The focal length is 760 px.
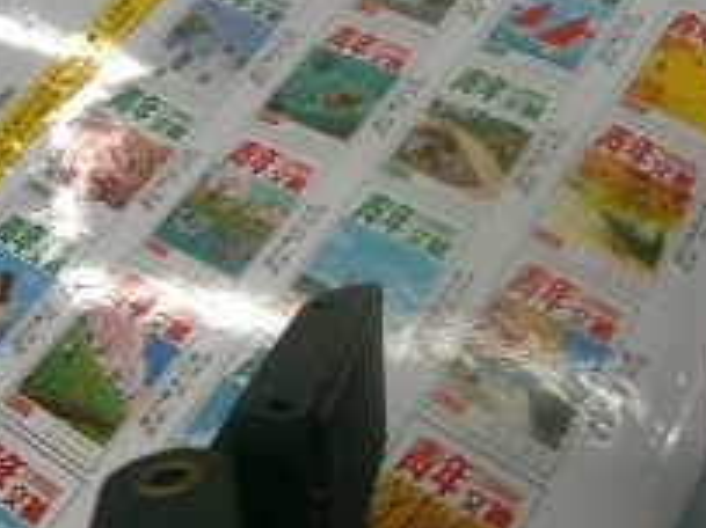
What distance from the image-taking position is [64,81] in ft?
0.600

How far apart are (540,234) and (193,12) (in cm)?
9.9

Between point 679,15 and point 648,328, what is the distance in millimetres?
76

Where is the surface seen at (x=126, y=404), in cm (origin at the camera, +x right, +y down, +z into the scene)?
(-4.0, 2.5, 14.4)

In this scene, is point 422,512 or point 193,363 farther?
point 193,363

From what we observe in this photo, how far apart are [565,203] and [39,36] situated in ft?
0.417

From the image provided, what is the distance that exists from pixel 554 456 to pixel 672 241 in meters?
0.048

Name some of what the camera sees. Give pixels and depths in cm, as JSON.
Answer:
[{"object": "picture grid", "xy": [325, 199], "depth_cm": 15.6}]

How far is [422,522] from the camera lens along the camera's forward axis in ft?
0.404

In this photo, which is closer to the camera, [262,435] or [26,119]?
[262,435]

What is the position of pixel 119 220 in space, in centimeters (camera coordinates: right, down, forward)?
(-4.6, -0.9, 16.4)

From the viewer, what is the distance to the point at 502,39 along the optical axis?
0.166 metres

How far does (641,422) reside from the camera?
12.4 cm

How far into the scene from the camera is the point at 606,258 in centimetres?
13.8

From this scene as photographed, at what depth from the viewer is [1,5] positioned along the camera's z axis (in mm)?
196

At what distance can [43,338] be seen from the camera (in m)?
0.154

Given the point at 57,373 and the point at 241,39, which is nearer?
the point at 57,373

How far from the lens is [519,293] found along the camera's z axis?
138 mm
